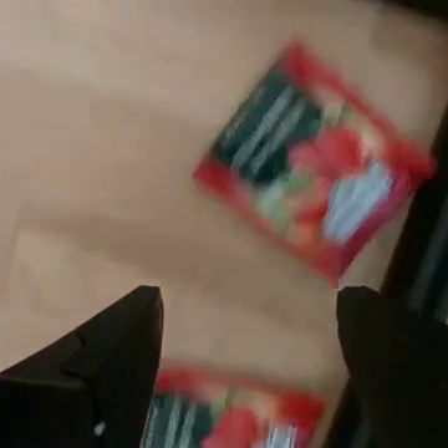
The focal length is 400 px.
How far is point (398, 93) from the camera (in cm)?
16.6
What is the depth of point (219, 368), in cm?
18.2
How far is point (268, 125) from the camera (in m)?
0.166
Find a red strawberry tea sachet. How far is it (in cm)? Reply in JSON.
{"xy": [310, 163], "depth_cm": 16.9}
